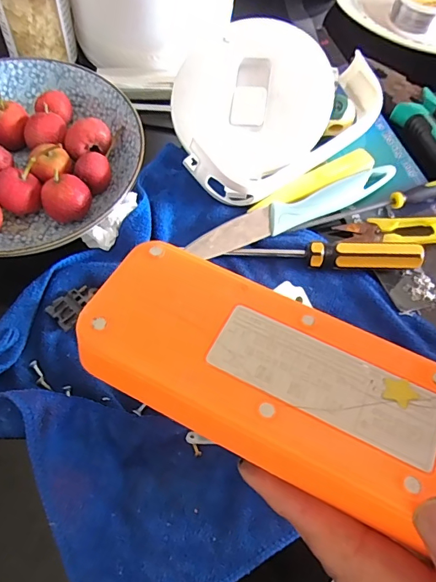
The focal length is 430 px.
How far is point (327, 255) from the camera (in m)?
0.290
